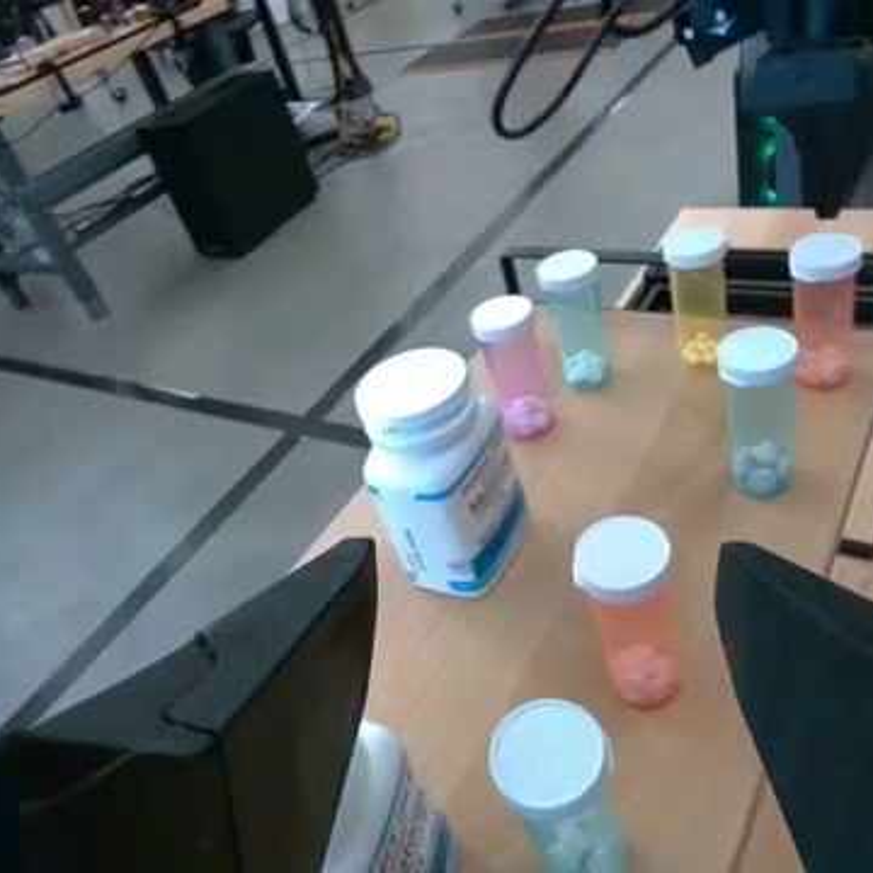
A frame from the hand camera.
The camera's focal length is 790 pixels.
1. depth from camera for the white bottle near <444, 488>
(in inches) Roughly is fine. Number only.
10
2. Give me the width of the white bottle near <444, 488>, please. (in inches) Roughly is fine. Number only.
2
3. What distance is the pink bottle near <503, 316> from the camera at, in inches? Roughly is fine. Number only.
13
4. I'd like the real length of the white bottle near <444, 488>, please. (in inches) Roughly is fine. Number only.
4
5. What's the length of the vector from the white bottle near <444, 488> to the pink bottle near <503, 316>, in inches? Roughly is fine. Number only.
4
